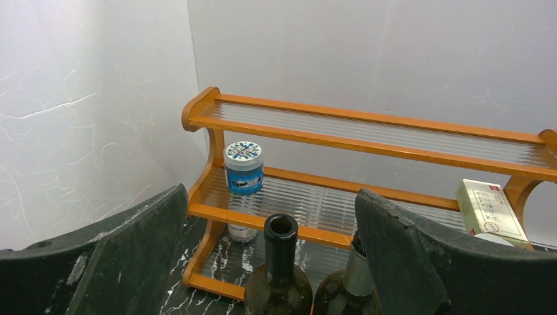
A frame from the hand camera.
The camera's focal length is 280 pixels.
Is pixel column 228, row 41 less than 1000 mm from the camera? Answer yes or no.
Yes.
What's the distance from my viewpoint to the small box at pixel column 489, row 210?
399 mm.
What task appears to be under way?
The gripper appears to be approaching the bottles, possibly to pick one up.
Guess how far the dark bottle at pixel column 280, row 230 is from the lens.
246 mm.
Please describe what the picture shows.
Two dark gripper fingers frame the lower part of a view of dark bottles in front of an orange-brown wooden rack, which stands against pale walls with a blue-labelled container and a small pale box also in view.
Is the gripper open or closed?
The gripper is open.
